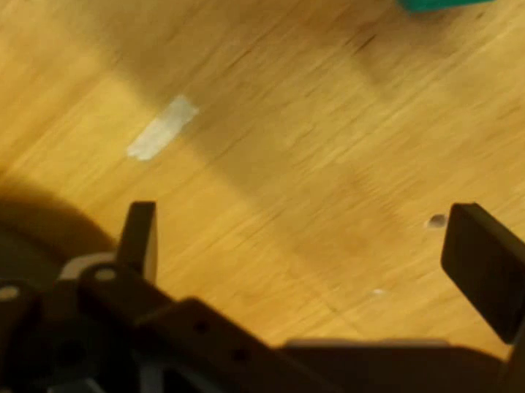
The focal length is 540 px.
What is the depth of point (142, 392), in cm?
9.8
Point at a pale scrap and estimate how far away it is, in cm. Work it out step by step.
Location: (162, 128)
Endpoints: (134, 159), (190, 101)
Size in pixels = √((190 − 134)² + (159 − 101)²) = 81 px
Physical size ≈ 4.1 cm
Distance = focal length × physical size ÷ size in pixels = 540 × 4.1 ÷ 81 = 27.3 cm
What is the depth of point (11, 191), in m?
0.279
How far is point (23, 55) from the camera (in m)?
0.238
